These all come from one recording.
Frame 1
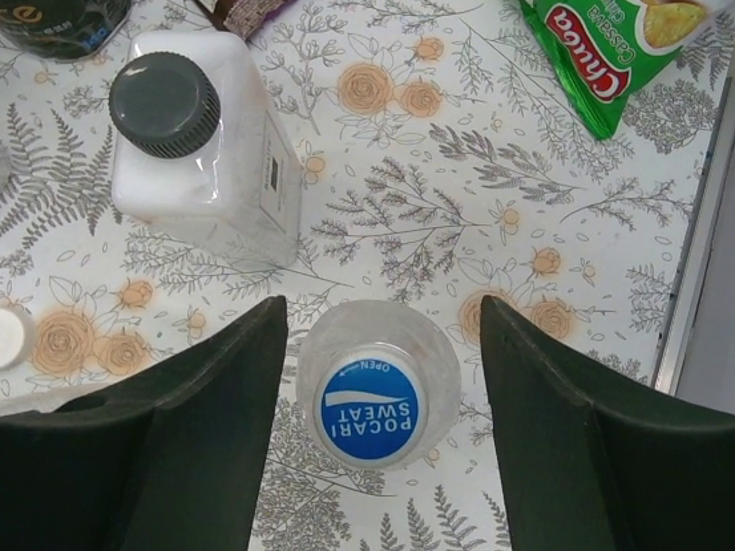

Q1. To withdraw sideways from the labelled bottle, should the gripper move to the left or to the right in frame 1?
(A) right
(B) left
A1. (A)

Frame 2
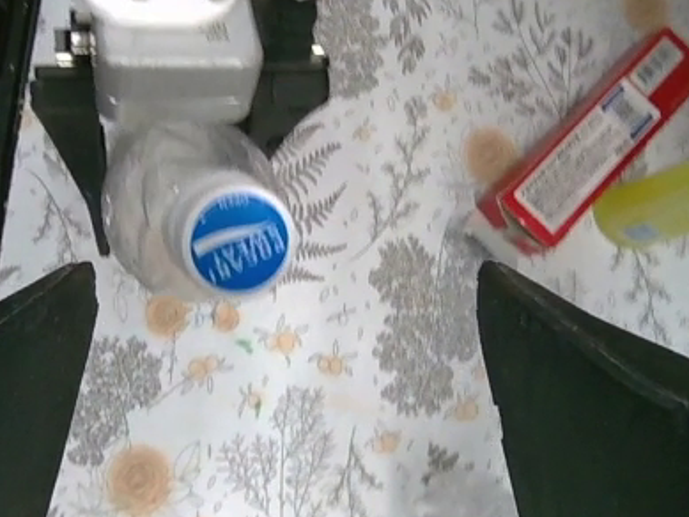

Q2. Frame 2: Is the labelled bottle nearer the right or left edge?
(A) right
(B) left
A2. (B)

